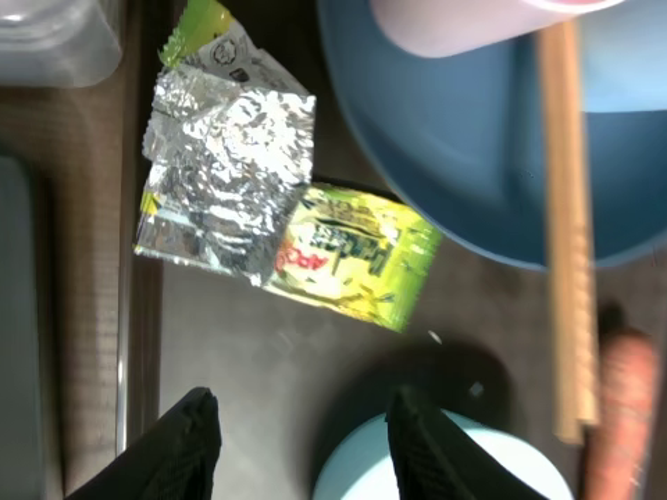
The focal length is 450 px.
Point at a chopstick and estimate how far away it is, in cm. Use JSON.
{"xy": [571, 277], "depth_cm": 16.7}
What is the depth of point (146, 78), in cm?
18.1
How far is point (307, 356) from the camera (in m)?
0.210
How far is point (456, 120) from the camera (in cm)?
20.7
